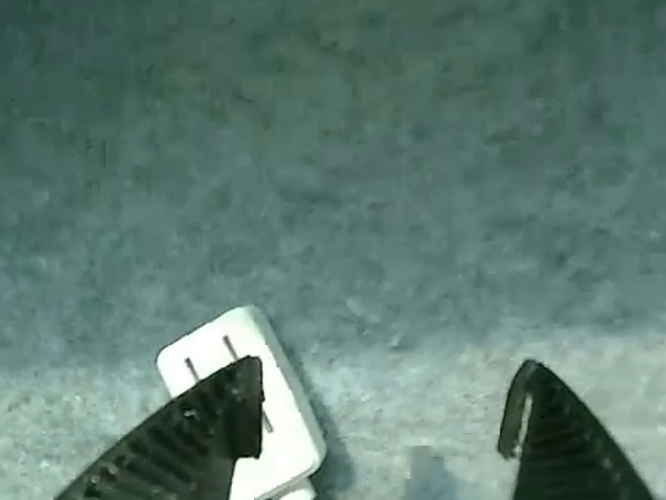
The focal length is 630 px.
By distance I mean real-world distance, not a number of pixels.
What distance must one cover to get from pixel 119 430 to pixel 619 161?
0.166 metres

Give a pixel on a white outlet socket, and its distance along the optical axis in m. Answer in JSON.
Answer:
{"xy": [291, 435], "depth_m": 0.171}

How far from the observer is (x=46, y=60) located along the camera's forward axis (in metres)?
0.199

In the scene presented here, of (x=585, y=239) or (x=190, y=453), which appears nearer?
(x=190, y=453)

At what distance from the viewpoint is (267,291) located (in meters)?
0.187

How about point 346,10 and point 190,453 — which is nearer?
point 190,453

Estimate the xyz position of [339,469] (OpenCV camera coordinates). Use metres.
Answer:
(0.002, 0.064, 0.183)

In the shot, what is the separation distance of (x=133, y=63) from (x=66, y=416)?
11.3 cm

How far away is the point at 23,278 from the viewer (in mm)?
200

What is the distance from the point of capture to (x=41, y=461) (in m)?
0.199

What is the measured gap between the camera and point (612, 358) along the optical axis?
172 mm

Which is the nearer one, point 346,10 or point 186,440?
point 186,440

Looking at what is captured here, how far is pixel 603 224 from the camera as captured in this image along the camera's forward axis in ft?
0.564

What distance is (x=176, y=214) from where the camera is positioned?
0.192 m

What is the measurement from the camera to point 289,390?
174 millimetres

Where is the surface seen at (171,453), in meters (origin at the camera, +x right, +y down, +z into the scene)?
(-0.025, 0.032, 0.097)

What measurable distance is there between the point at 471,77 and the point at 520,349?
0.077m

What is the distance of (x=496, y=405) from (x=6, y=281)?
15.7 cm
